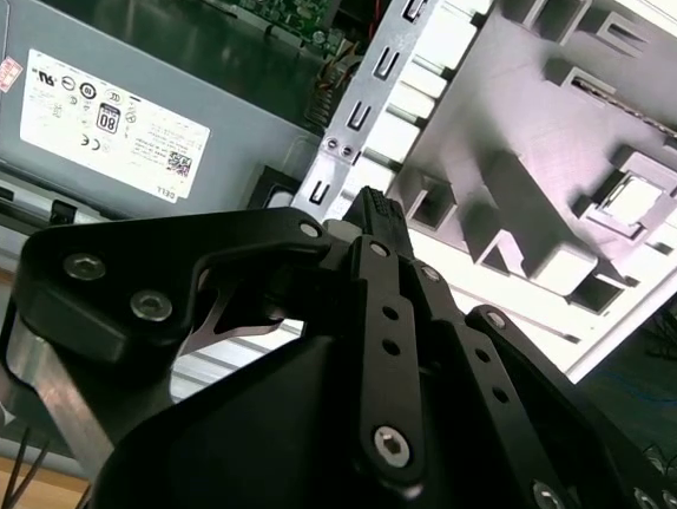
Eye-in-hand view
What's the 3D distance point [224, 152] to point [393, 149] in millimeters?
190
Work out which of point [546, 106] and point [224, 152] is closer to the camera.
point [224, 152]
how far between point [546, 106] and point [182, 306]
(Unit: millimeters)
337
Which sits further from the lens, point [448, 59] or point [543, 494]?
point [448, 59]
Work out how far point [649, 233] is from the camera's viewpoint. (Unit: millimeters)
389
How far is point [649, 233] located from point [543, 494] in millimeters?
403
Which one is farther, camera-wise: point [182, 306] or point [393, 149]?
point [393, 149]
